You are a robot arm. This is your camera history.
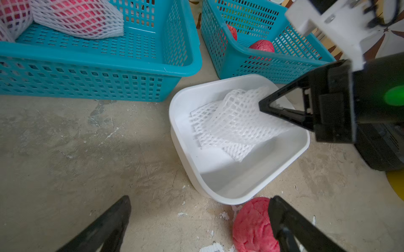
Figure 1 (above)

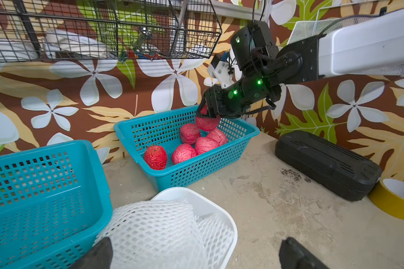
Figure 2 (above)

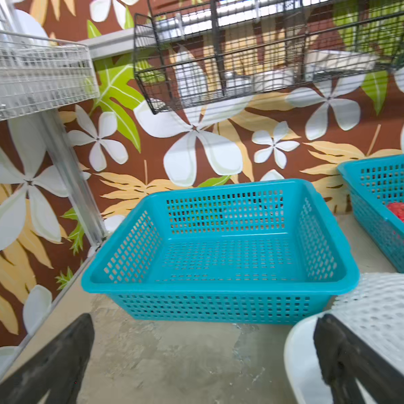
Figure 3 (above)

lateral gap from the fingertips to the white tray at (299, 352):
Right: 0.098 m
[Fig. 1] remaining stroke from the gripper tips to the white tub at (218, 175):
0.112 m
